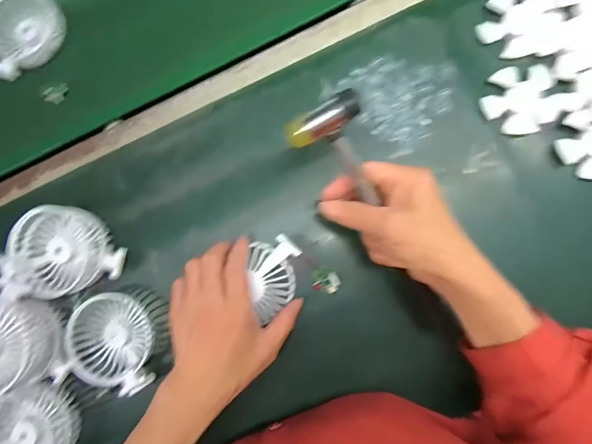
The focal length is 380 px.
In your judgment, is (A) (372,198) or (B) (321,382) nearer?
(A) (372,198)

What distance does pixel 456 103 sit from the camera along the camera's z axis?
1.367 feet

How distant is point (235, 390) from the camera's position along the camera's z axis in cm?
33.4

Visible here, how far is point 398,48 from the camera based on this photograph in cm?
41.8

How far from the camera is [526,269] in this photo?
0.429m

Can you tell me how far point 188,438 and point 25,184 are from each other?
1.139 feet

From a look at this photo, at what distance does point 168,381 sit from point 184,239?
15.1 cm

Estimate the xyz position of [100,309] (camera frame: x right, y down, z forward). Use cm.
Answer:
(-21.8, 9.8, 40.9)

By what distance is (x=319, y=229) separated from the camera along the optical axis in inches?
17.51

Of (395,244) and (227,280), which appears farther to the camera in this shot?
(227,280)

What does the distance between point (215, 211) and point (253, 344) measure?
15.4 centimetres

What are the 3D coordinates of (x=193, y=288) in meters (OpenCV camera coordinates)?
(-0.096, 0.062, 0.347)

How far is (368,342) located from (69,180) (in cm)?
39.3

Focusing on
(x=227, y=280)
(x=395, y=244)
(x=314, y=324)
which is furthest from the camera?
(x=314, y=324)

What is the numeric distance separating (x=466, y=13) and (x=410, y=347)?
367mm

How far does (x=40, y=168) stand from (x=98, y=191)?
0.091m

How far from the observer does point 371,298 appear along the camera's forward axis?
1.478 ft

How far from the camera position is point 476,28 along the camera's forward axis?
422 millimetres

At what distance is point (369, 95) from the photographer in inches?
16.37

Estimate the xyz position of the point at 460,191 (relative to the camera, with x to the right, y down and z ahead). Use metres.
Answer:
(0.177, -0.033, 0.429)

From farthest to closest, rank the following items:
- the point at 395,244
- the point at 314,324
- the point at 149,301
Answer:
1. the point at 314,324
2. the point at 149,301
3. the point at 395,244

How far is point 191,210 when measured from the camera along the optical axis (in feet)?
1.392

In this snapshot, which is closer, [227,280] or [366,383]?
[227,280]
